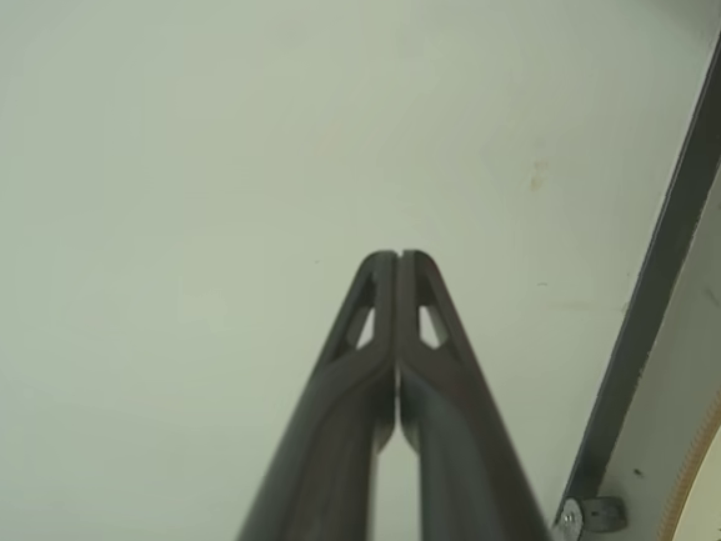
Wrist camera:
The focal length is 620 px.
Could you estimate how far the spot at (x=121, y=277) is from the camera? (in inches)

Roughly 25.3 inches.

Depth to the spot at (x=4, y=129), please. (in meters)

0.561 meters.

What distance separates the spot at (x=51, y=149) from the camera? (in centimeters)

Roughly 57.5 centimeters from the viewpoint.

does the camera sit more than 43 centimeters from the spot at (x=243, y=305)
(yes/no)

yes

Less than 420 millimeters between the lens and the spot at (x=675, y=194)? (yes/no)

no

